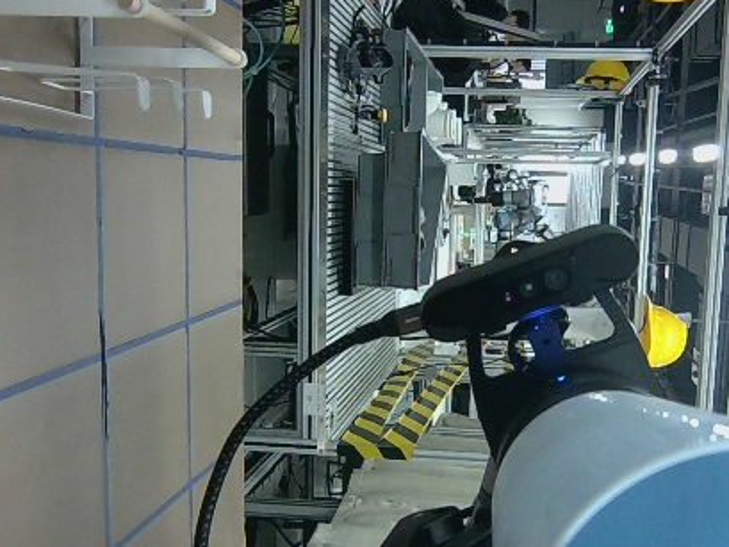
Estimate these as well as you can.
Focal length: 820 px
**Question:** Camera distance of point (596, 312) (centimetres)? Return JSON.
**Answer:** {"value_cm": 32.6}

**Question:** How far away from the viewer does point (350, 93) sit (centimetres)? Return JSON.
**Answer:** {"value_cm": 200.8}

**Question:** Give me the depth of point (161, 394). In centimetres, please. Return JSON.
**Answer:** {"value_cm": 113.6}

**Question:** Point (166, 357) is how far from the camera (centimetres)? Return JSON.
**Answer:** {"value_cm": 114.2}

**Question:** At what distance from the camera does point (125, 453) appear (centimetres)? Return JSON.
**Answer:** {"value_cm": 103.8}

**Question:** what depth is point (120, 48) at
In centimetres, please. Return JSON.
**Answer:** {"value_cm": 88.6}

